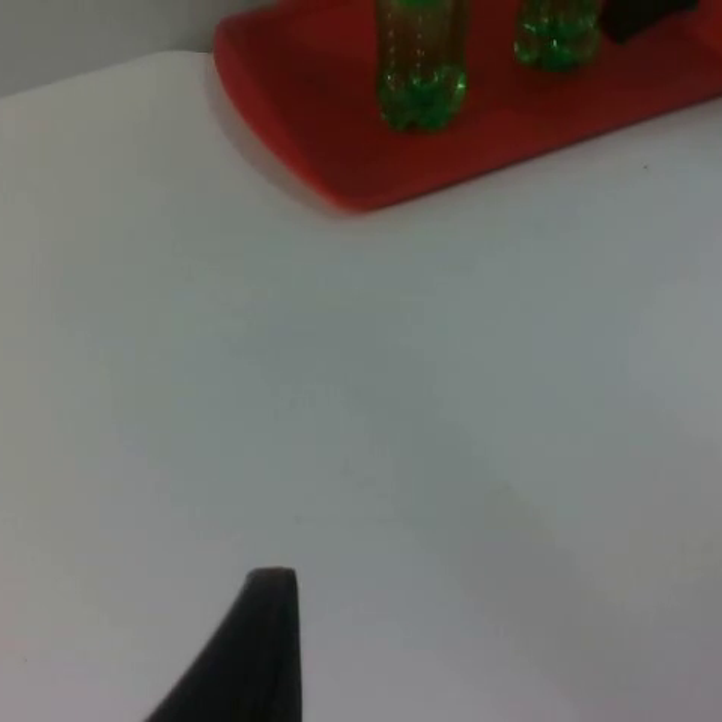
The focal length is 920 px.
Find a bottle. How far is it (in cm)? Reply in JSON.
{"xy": [421, 33], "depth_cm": 59.2}
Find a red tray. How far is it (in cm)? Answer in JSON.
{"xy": [294, 60], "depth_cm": 71.0}
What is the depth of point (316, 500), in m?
0.466
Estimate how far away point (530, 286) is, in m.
0.552
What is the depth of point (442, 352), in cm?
52.3
